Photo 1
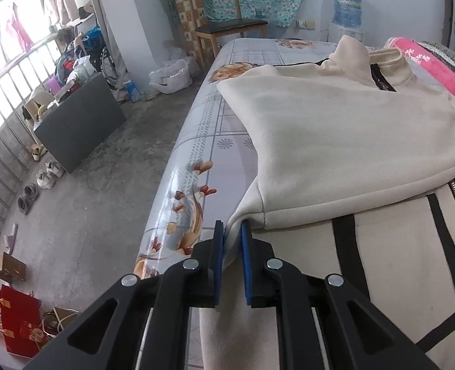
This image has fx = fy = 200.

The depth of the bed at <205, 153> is 182 millimetres.
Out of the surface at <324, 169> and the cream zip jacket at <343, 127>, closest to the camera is the surface at <324, 169>.
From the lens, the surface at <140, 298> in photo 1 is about 62 millimetres away.
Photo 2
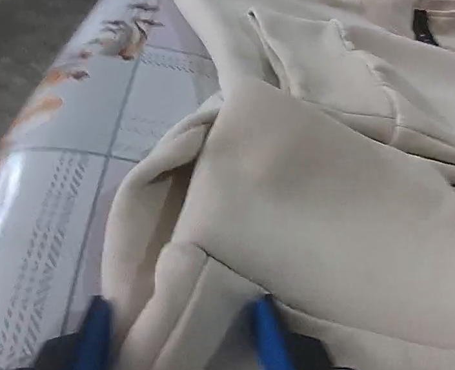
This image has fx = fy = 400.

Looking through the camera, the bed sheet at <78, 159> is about 160 millimetres away.
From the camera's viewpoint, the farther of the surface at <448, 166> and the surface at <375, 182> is the surface at <448, 166>.
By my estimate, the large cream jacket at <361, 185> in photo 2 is 152 millimetres from the camera.
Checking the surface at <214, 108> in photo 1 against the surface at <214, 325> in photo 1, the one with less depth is the surface at <214, 325> in photo 1.
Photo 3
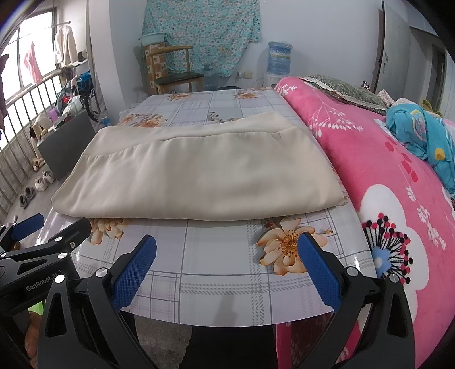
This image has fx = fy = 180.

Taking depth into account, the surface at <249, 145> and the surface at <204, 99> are 426 millimetres apart.
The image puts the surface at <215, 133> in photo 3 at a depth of 301 millimetres.
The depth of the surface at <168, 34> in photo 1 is 1312 millimetres.
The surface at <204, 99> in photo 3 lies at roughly 595 millimetres from the camera.
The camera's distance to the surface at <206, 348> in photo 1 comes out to 87 millimetres.
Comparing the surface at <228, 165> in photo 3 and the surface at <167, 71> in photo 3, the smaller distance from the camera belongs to the surface at <228, 165> in photo 3.
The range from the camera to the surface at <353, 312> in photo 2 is 128 millimetres.
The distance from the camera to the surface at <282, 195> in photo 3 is 226 millimetres.
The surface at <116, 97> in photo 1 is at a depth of 1363 millimetres.
